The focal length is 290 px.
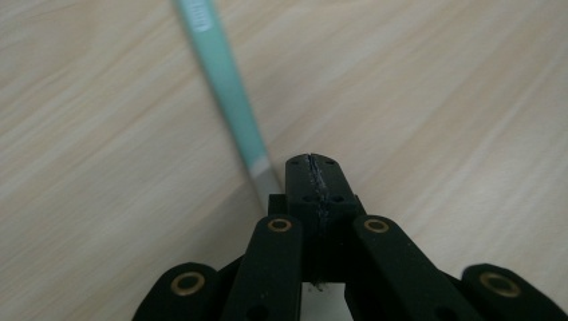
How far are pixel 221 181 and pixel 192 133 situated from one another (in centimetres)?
2.4

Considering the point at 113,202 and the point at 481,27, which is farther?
the point at 481,27

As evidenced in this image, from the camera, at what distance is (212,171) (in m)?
0.118

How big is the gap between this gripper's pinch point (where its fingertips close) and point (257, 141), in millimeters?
27

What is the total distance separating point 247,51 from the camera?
13.2 centimetres

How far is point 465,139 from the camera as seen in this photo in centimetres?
12.5

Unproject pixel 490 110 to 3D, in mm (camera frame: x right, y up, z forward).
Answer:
(92, 23, 129)

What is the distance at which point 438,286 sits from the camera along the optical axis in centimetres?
5.1

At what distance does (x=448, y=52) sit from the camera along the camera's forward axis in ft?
0.444

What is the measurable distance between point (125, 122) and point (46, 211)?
45 mm

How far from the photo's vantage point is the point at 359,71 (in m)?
0.131

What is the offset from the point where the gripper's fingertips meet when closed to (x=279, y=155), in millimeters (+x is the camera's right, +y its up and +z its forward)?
(-12, 9, 7)

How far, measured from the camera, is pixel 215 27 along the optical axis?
0.134 m

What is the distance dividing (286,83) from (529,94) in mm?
111

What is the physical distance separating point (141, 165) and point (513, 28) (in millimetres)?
182

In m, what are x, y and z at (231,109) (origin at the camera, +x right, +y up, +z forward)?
(-0.023, 0.022, 0.124)

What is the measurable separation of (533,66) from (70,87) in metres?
0.209

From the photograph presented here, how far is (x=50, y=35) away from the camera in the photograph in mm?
130

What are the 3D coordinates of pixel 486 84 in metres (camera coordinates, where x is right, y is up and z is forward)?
(0.093, 0.035, 0.132)

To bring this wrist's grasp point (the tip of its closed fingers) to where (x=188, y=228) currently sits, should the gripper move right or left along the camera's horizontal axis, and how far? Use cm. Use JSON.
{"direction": "left", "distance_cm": 4.7}

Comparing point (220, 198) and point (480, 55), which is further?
point (480, 55)

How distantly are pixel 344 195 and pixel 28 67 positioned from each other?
145mm

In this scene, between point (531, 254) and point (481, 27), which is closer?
point (531, 254)

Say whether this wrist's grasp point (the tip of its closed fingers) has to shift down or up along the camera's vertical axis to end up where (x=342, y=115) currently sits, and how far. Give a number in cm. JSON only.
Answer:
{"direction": "up", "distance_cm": 2.7}

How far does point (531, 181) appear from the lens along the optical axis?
0.121 m
